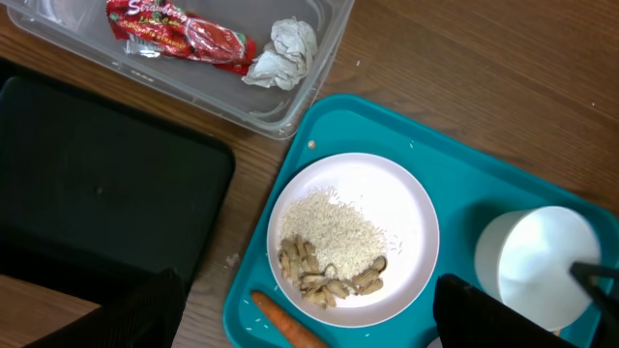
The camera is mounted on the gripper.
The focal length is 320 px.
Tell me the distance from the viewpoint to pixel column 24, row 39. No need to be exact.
~32 cm
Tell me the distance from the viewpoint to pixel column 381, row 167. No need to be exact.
~35 cm
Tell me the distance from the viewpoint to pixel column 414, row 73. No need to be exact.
~36 cm
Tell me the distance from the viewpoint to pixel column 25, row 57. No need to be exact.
~32 cm
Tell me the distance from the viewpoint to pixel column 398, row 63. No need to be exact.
~36 cm
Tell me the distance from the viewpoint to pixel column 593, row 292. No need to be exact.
~30 cm
